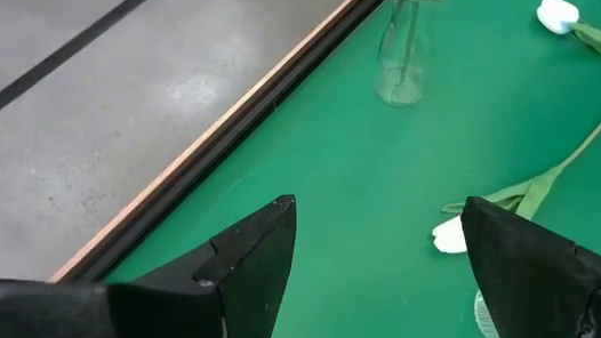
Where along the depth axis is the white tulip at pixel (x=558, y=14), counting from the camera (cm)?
42.3
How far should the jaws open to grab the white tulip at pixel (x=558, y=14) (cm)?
4.0
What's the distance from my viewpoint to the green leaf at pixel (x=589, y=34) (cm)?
41.4
